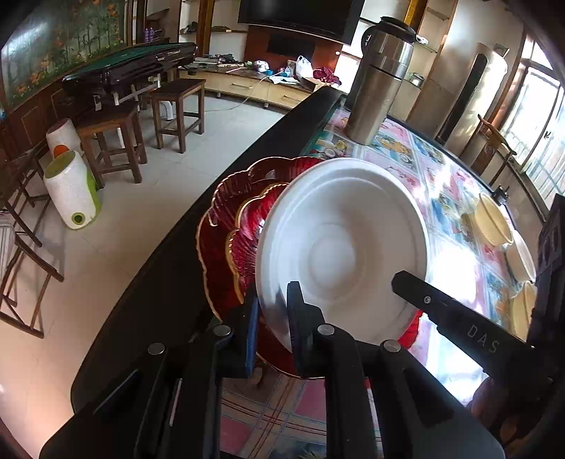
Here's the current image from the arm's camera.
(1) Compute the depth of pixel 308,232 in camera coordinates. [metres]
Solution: Maybe 0.141 metres.
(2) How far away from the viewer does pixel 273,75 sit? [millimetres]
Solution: About 1867 millimetres from the camera.
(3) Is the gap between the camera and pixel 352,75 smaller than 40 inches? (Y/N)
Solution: N
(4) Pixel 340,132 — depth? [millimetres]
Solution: Estimated at 383 millimetres.
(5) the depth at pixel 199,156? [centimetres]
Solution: Close to 140.2 centimetres.
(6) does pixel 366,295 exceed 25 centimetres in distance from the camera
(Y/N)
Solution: N
